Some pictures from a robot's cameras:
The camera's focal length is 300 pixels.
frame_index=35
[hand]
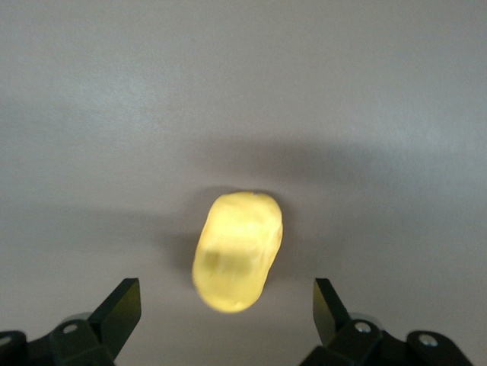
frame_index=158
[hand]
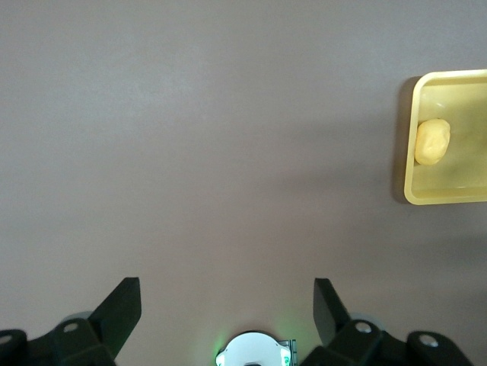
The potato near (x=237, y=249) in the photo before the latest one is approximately 53 millimetres in width.
